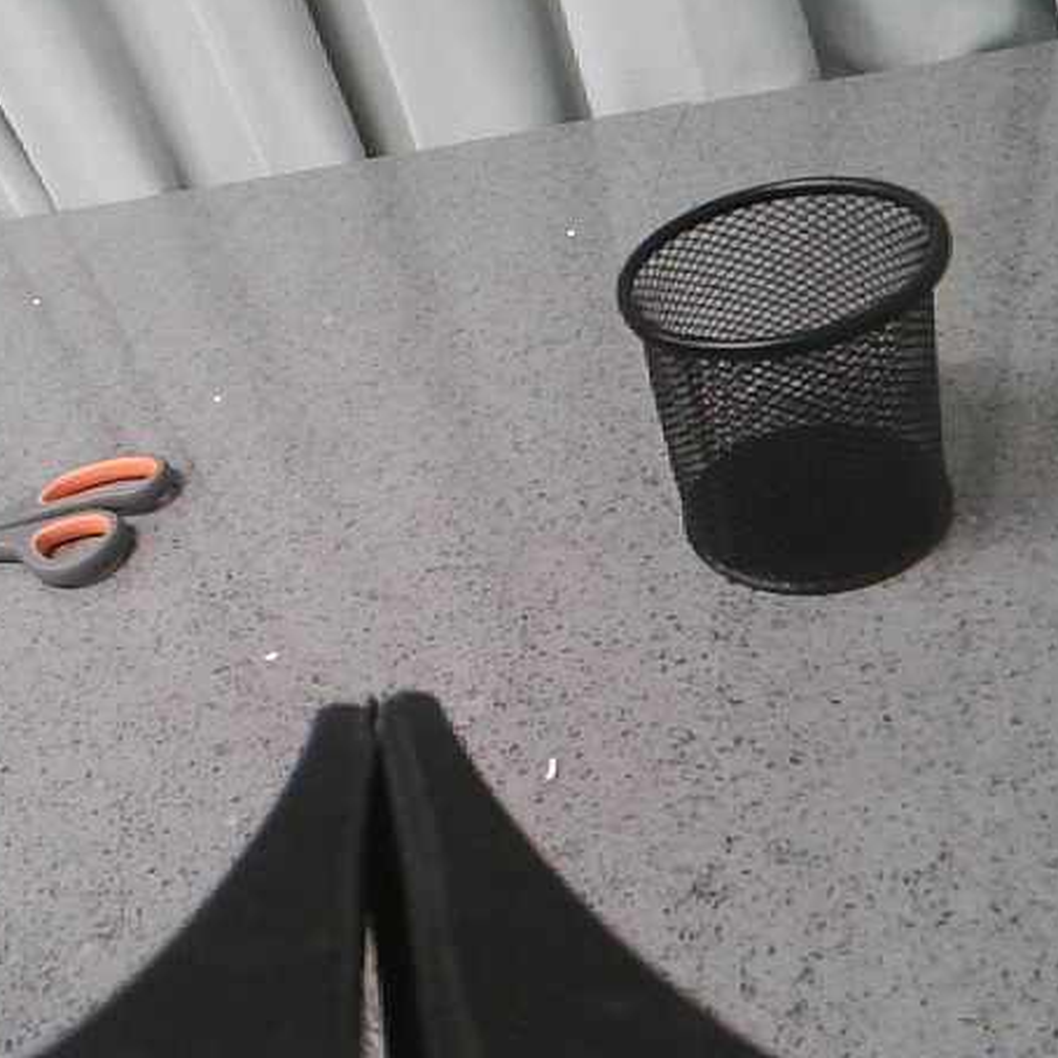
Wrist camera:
If you cut the picture in two and binned the half with the scissors, which half, right or left, did you bin? -> left
Compared with panning right, does panning the camera left carry more or less chance of the scissors blocking the middle of the view? -> more
